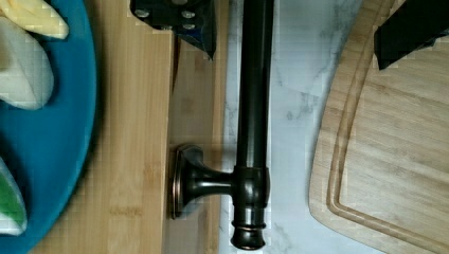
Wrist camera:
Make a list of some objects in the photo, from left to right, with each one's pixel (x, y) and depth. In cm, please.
white food piece: [7, 225], 19.2 cm
green and white object: [13, 212], 19.4 cm
white food piece: [27, 77], 19.0 cm
yellow food piece: [35, 16], 20.0 cm
blue plate: [45, 149], 21.4 cm
wooden cutting board: [379, 180], 27.0 cm

